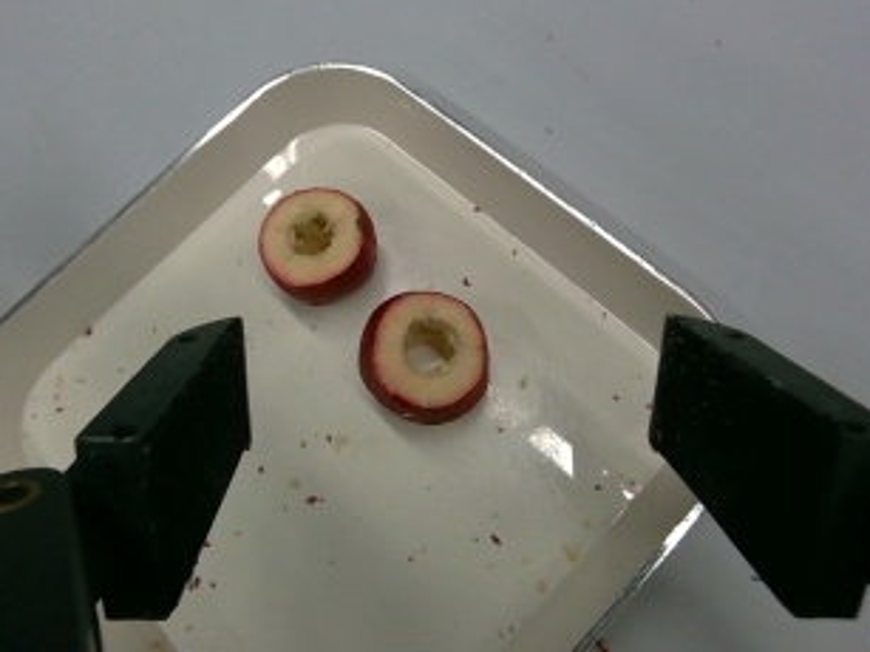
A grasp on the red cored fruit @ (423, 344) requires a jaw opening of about 2.7 centimetres.
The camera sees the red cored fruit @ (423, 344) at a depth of 14.2 centimetres.
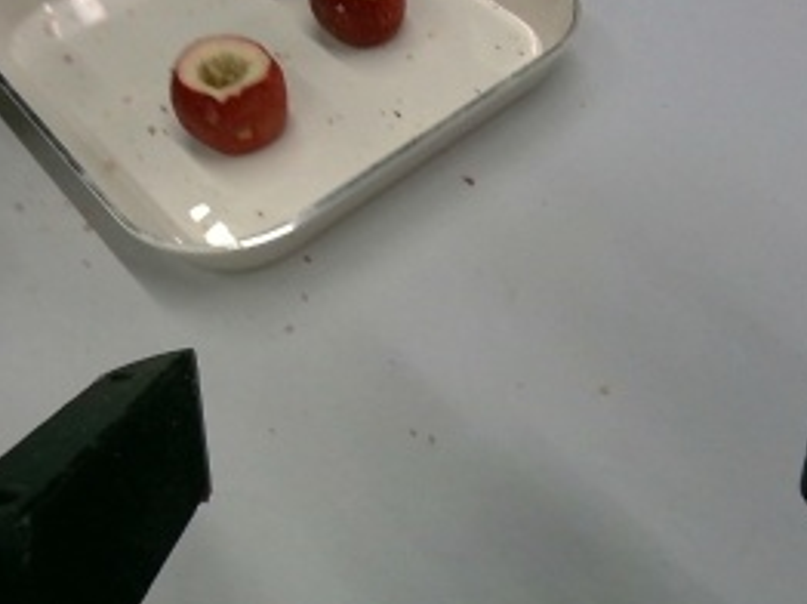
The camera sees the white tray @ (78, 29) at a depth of 21.5 centimetres.
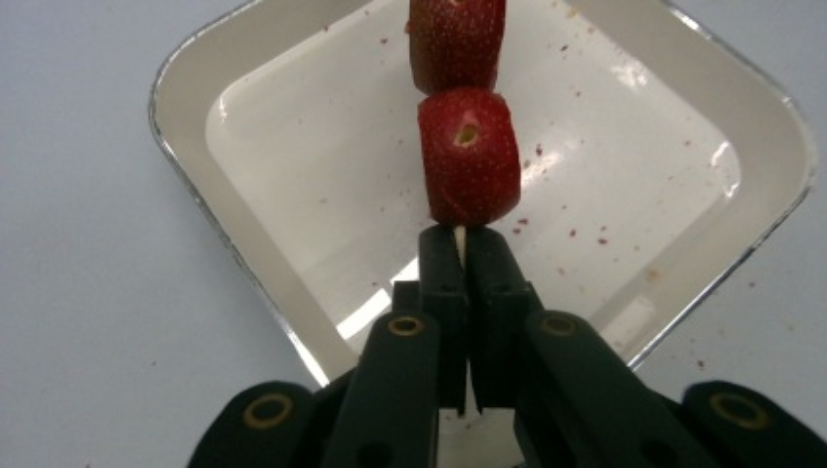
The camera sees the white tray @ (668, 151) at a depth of 13.4 centimetres.
